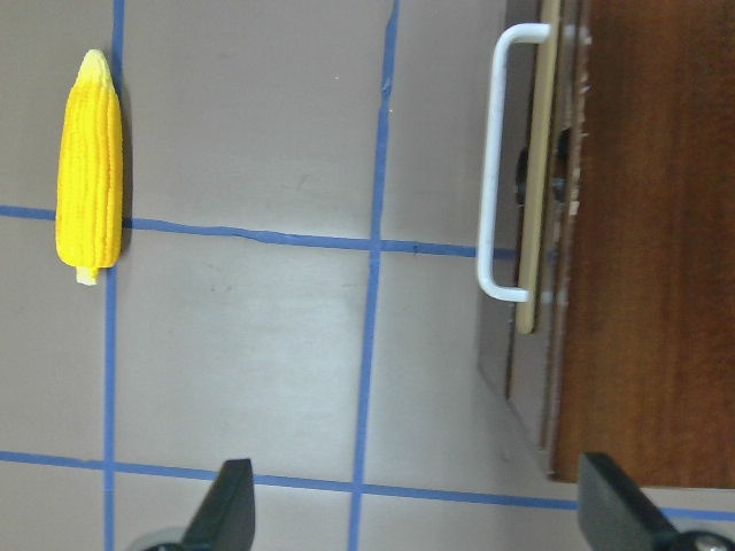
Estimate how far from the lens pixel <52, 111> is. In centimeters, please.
Approximately 48.1 cm.

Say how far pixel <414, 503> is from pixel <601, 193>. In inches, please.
Approximately 14.4 in.

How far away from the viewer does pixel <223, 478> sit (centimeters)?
Approximately 13.4 cm.

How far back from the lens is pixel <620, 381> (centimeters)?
Approximately 29.2 cm.

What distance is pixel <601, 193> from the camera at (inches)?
Approximately 11.1 in.

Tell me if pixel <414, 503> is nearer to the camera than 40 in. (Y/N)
Y.

